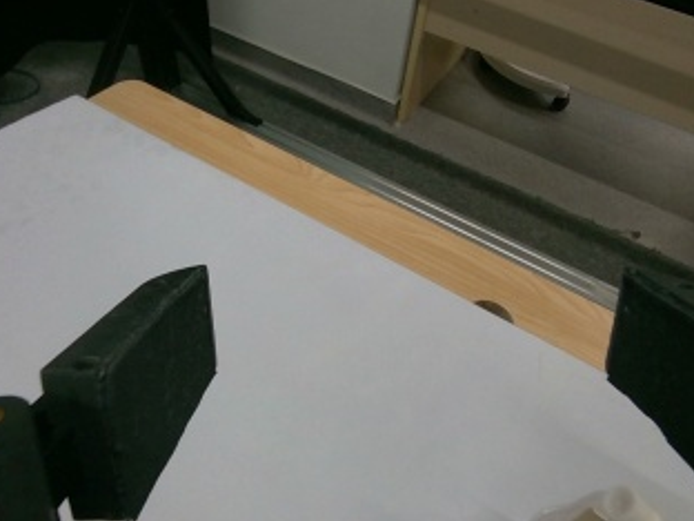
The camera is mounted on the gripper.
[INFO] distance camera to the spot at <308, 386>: 38.2 cm.
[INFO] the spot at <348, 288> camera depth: 44.4 cm.
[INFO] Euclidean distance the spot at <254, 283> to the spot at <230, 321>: 4.3 cm.
